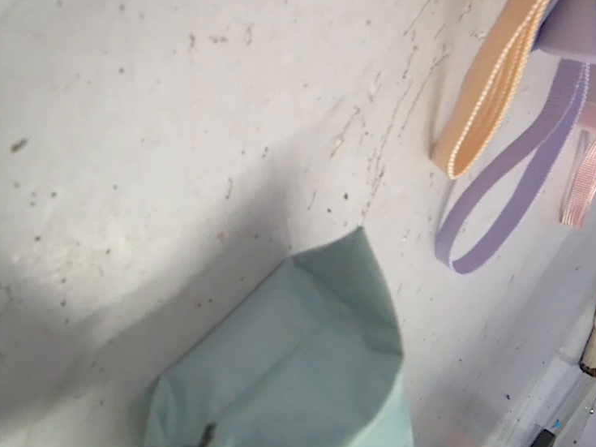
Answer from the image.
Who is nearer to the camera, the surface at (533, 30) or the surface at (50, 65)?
The surface at (50, 65)
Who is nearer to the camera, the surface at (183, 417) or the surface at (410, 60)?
The surface at (183, 417)
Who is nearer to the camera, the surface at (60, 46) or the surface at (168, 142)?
The surface at (60, 46)
